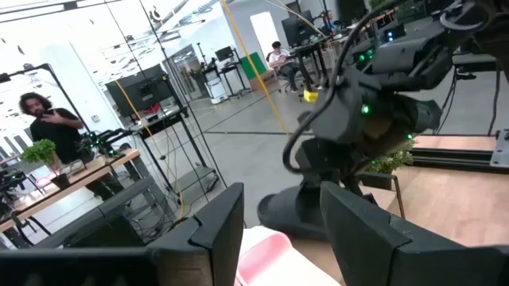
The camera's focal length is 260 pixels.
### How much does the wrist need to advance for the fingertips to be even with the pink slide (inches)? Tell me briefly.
I'd say 7.8 inches.

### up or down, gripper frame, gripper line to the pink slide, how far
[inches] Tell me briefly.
About 9.5 inches down.

